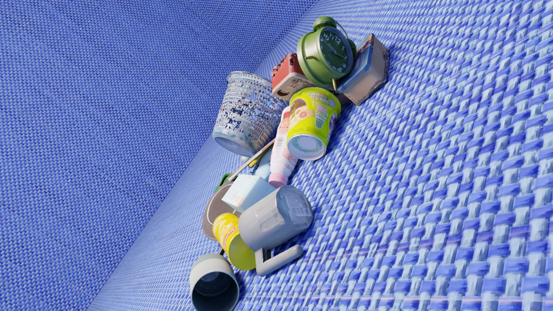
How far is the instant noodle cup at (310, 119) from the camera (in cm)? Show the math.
Edge pixels: (314, 86), (314, 160)
True size parallel to the image plane ~ 15.1 cm
Apparent size = 160 - 86 = 74 px
Focal length ~ 400 px
Depth = focal length * true size / apparent size = 400 * 15.1 / 74 = 81.6 cm
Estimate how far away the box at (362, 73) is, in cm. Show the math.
Edge pixels: (382, 43), (351, 101)
True size parallel to the image plane ~ 13.6 cm
Apparent size = sqrt((382 - 351)**2 + (101 - 43)**2) = 66 px
Depth = focal length * true size / apparent size = 400 * 13.6 / 66 = 82.4 cm
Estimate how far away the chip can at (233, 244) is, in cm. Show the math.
Edge pixels: (221, 214), (248, 270)
True size parallel to the image plane ~ 12.4 cm
Apparent size = sqrt((248 - 221)**2 + (270 - 214)**2) = 62 px
Depth = focal length * true size / apparent size = 400 * 12.4 / 62 = 80.0 cm
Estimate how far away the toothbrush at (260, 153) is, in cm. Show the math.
Edge pixels: (284, 117), (242, 160)
True size parallel to the image plane ~ 20.2 cm
Apparent size = sqrt((284 - 242)**2 + (160 - 117)**2) = 60 px
Depth = focal length * true size / apparent size = 400 * 20.2 / 60 = 134.7 cm
